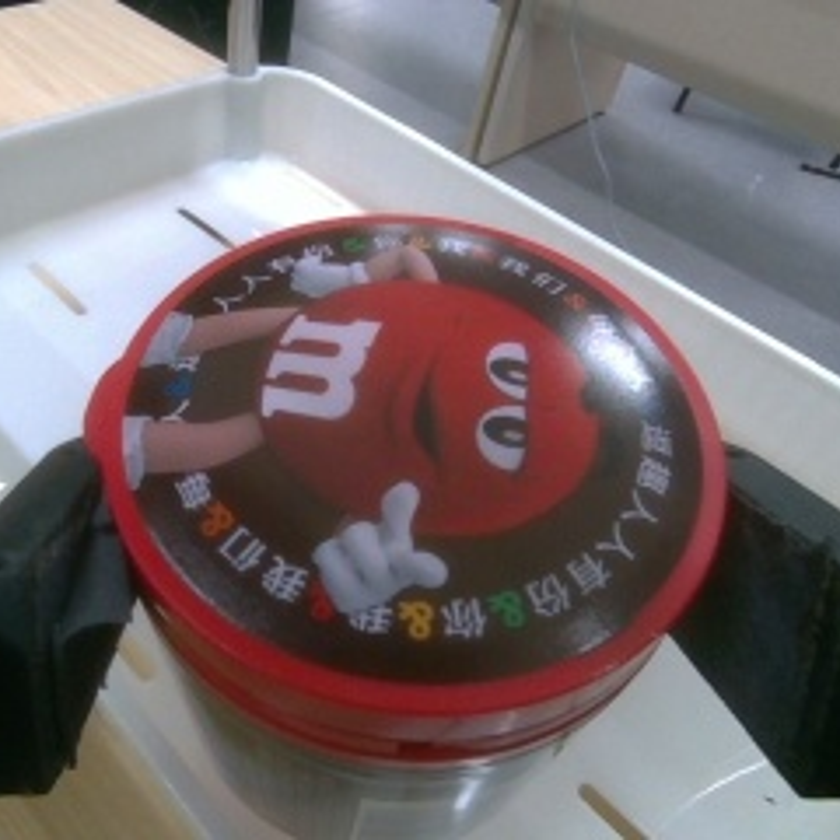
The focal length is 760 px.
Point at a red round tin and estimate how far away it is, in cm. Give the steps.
Location: (404, 435)
Opposite edges: (143, 584), (696, 386)
Apparent size = √((696 - 143)² + (584 - 386)²) = 587 px
Real size ≈ 6.5 cm
Depth = focal length · real size / apparent size = 760 · 6.5 / 587 = 8.4 cm
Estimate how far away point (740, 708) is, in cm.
8.2
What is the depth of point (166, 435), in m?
0.083
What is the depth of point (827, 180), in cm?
206.2
